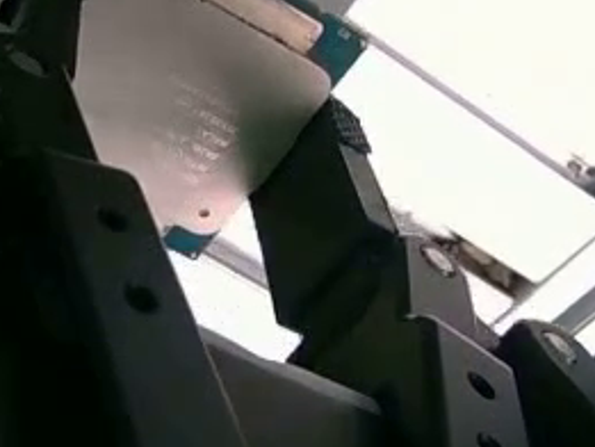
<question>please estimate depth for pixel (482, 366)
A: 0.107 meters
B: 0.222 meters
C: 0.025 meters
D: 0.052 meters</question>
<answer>A</answer>
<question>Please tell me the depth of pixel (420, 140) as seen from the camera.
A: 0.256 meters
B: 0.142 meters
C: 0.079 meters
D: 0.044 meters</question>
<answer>A</answer>
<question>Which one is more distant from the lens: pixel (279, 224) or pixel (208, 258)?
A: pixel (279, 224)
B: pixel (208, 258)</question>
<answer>B</answer>
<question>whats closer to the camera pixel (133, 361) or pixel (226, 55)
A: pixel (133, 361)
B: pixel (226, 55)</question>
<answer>A</answer>
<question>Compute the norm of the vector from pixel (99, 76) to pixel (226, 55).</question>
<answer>0.021 meters</answer>
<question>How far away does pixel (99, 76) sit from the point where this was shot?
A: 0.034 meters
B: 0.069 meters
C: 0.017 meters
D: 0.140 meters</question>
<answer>D</answer>
